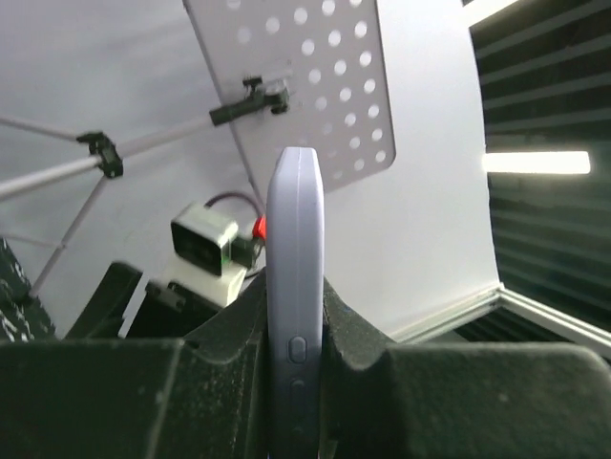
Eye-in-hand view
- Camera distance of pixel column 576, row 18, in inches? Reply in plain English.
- Seen from the camera, pixel column 576, row 18 lies at a depth of 68.5 in.
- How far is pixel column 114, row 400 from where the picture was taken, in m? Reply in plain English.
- The camera sees pixel column 114, row 400 at a depth of 0.030 m.
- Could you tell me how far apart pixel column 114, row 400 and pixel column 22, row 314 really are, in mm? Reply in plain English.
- Measured point to point, pixel column 114, row 400 and pixel column 22, row 314 are 747 mm apart.
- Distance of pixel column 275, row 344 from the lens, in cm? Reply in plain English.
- Pixel column 275, row 344 sits 8.7 cm from the camera.
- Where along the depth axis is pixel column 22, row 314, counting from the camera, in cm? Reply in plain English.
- Pixel column 22, row 314 has a depth from the camera of 61.7 cm.
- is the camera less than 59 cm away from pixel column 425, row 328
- no
